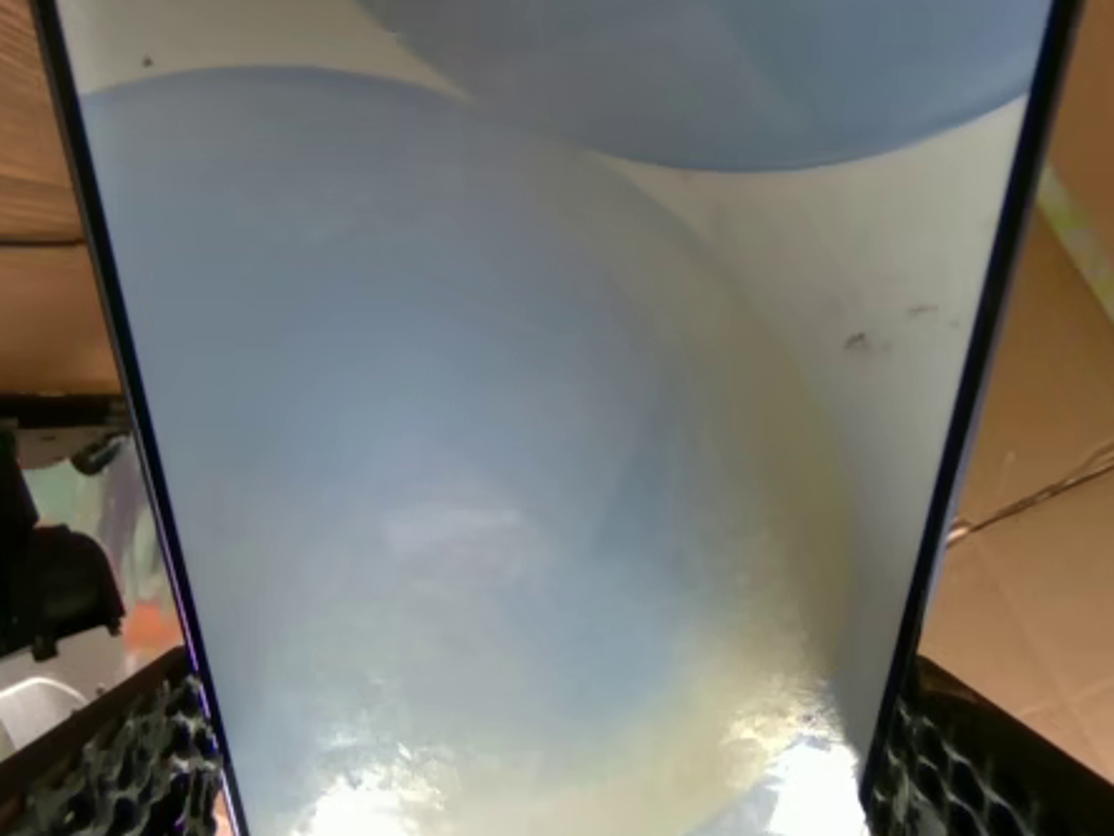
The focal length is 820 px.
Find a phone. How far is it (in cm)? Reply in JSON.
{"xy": [553, 212], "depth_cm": 6.6}
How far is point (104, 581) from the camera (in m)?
0.508
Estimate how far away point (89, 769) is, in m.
0.068
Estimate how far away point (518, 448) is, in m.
0.075
